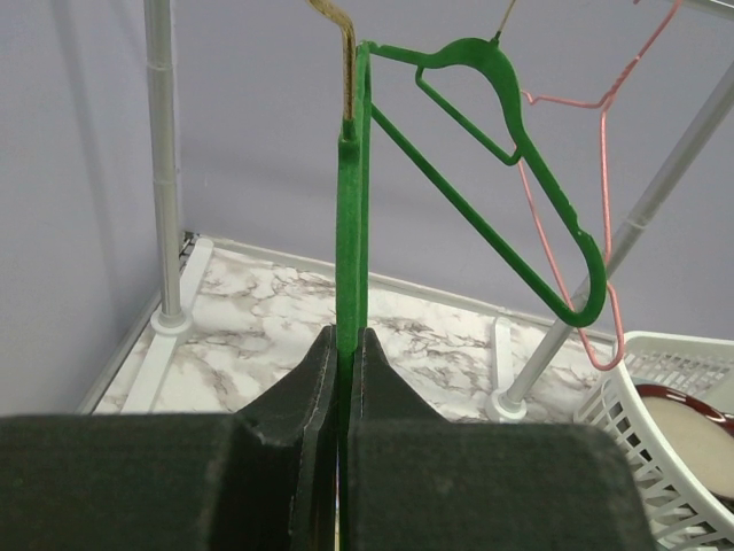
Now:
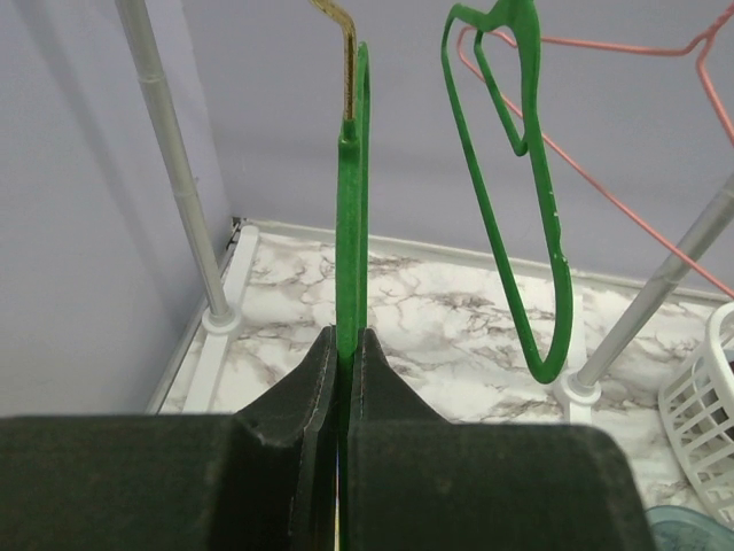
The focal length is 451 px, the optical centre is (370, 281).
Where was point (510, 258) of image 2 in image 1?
[448, 293]
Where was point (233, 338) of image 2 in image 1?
[181, 341]
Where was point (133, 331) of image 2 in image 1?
[81, 319]
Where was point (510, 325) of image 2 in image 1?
[447, 349]
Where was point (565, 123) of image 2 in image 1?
[502, 172]
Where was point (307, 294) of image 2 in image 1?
[258, 307]
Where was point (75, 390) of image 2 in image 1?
[16, 367]
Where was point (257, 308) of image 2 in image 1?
[207, 315]
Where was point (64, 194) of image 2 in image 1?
[48, 162]
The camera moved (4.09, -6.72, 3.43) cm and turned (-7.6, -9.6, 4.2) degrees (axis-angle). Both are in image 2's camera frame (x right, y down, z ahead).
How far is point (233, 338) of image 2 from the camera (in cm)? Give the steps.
Same point in image 1: (181, 341)
Lens distortion: small
With the camera's turn undone = (181, 341) rotated by (7.6, 9.6, -4.2) degrees = (269, 289)
Parallax in y = 289 − 338 = -49 px
Pixels from centre = 289 − 281 = 8 px
Depth = (focal length × move down − pixels from centre × move ahead) ÷ parallax = (451 × (-6.72) − 8 × 3.43) ÷ (-49) = (-3030.72 − 27.44) ÷ (-49) = -3058.16 ÷ (-49) = 62.4 cm
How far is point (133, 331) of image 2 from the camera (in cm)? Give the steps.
Same point in image 1: (81, 319)
Lens distortion: small
With the camera's turn undone = (81, 319) rotated by (7.6, 9.6, -4.2) degrees = (180, 275)
Parallax in y = 275 − 331 = -56 px
Pixels from centre = 275 − 281 = -6 px
Depth = (focal length × move down − pixels from centre × move ahead) ÷ parallax = (451 × (-6.72) − (-6) × 3.43) ÷ (-56) = (-3030.72 − (-20.58)) ÷ (-56) = -3010.14 ÷ (-56) = 53.8 cm
